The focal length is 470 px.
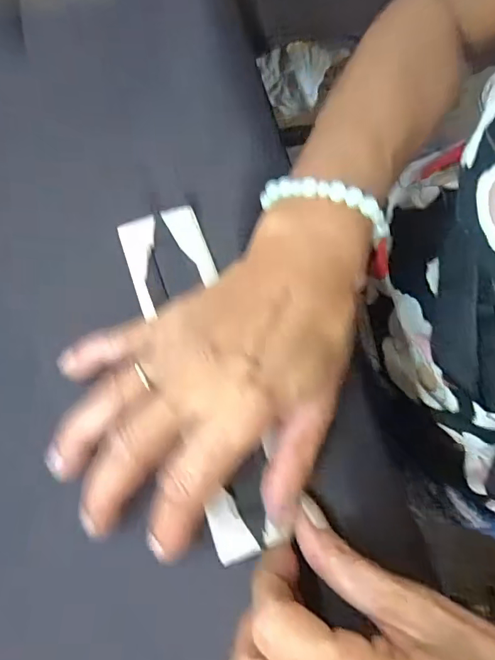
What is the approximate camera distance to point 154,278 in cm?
23.1

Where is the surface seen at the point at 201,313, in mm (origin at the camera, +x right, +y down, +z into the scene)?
(-21, -9, 200)

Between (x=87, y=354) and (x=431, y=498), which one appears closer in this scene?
(x=87, y=354)

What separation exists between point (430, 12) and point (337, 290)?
168 mm

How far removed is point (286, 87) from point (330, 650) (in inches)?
22.35

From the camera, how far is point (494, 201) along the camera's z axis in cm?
20.8

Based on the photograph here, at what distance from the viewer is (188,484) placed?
17.6cm

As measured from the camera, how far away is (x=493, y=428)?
29.8cm

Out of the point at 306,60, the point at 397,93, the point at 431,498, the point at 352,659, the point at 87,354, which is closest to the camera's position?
the point at 352,659

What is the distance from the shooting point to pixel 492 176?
20.6 centimetres

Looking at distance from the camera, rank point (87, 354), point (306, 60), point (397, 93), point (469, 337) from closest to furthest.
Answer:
point (87, 354) → point (397, 93) → point (469, 337) → point (306, 60)

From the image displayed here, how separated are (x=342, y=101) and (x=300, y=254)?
0.104 meters

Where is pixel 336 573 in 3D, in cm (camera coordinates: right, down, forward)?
(3.0, 8.6, 19.4)

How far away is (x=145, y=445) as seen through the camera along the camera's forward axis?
181 mm

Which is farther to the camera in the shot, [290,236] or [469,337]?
[469,337]

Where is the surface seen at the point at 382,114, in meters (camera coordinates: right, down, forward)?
(0.068, -0.111, 0.230)

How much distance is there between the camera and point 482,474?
13.05 inches

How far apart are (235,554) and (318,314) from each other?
10.5cm

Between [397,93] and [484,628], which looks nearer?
[484,628]

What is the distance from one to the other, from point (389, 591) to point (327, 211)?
0.143m

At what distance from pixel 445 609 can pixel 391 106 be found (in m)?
0.210

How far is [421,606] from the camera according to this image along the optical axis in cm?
18.2

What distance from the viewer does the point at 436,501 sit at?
1.209 feet
